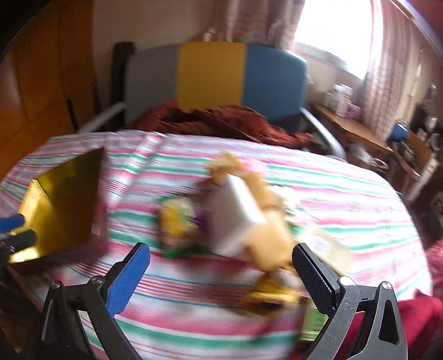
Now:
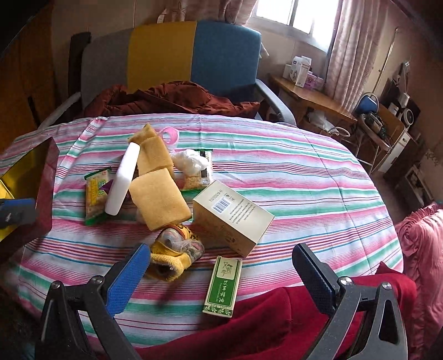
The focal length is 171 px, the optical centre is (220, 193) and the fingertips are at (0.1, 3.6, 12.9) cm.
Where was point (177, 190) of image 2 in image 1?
[286, 231]
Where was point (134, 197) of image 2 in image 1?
[253, 237]
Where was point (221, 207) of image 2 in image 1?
[321, 246]
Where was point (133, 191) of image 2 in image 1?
[250, 232]
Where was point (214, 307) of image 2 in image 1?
[310, 334]
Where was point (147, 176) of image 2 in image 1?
[263, 216]
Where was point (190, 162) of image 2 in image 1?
[279, 199]
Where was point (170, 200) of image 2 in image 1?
[283, 241]
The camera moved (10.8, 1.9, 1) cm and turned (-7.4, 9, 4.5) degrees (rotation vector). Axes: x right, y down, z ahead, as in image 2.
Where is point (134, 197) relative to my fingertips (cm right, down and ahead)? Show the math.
Same point in image 1: (253, 237)
Lens distortion: too large to triangulate
Depth by eye: about 18.2 cm
Right of the camera: about -10.1 cm
Down from the camera: about 0.4 cm
From the fingertips = (right, down, depth) - fingertips = (-10.1, 0.4, 18.2) - (0.1, 3.6, 12.9) = (-10.2, -3.2, 5.3) cm
Is that point where the fingertips would close? no
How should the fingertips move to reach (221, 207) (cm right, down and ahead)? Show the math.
Same point in image 1: (321, 246)
Lens distortion: too large to triangulate
Depth by eye: about 21.6 cm
Right of the camera = (x - centre x) * depth / focal length = (221 - 220) * 21.6 / 171 = 0.1 cm
Down from the camera = (y - centre y) * depth / focal length = (207 - 193) * 21.6 / 171 = 1.8 cm
From the fingertips = (right, down, depth) - fingertips = (0.1, 1.8, 21.6) - (0.1, 3.6, 12.9) = (0.0, -1.8, 8.7) cm
Is that point where the fingertips would close? no
